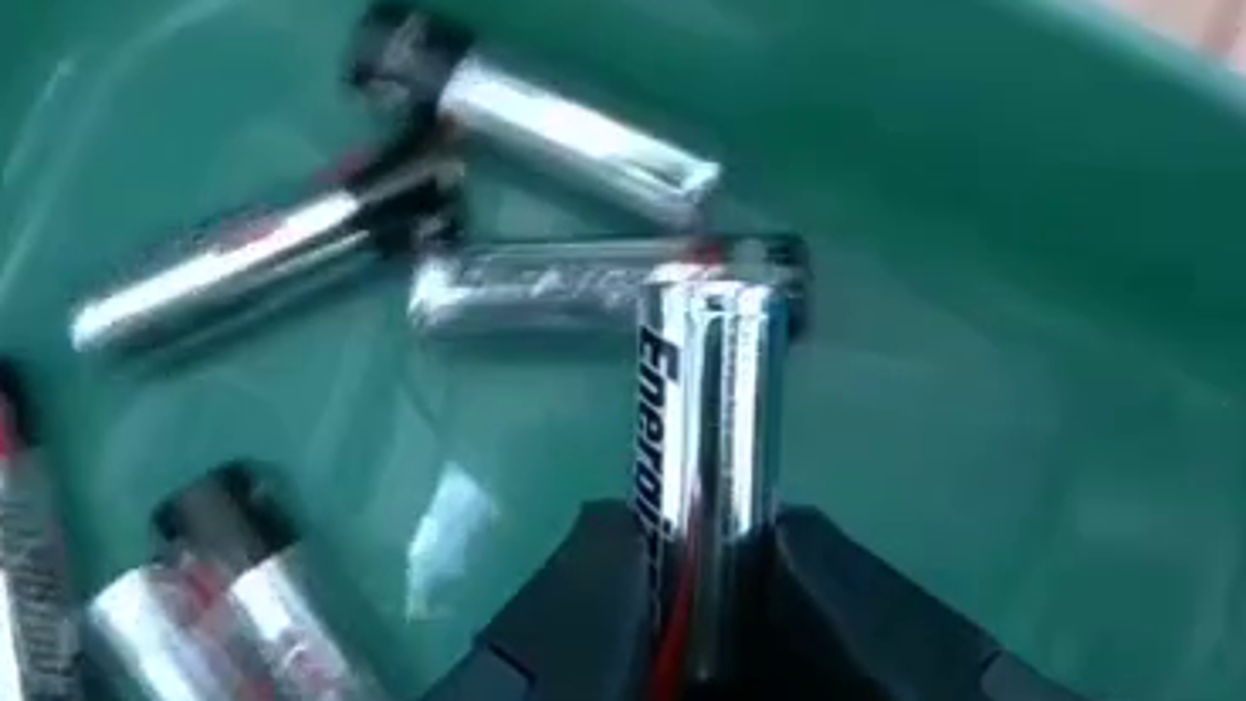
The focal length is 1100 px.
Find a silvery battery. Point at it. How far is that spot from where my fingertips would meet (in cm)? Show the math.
Where the fingertips would meet: at (710, 568), depth ≈ 11.0 cm
Silvery battery: at (550, 282), depth ≈ 13.5 cm
Ahead = object depth − fingertip depth = 13.5 − 11.0 = 2.5 cm
Right of the fingertips ≈ -1.7 cm
Down from the fingertips ≈ -3.1 cm
Straight-line distance = √(ahead² + right² + down²) = √(2.5² + (-1.7)² + (-3.1)²) = 4.3 cm
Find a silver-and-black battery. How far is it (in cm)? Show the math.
Position in the image: (709, 320)
Opposite edges: (645, 546), (770, 550)
Size in pixels = √((770 − 645)² + (550 − 546)²) = 125 px
Actual size ≈ 1.1 cm
Distance from the camera = focal length × actual size ÷ size in pixels = 1100 × 1.1 ÷ 125 = 9.7 cm
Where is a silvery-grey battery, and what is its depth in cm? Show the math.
Position in the image: (421, 72)
Opposite edges: (357, 36), (709, 196)
Size in pixels = √((709 − 357)² + (196 − 36)²) = 387 px
Actual size ≈ 4.7 cm
Distance from the camera = focal length × actual size ÷ size in pixels = 1100 × 4.7 ÷ 387 = 13.4 cm
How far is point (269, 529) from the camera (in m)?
0.132
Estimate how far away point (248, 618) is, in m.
0.130
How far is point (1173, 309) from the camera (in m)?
0.137
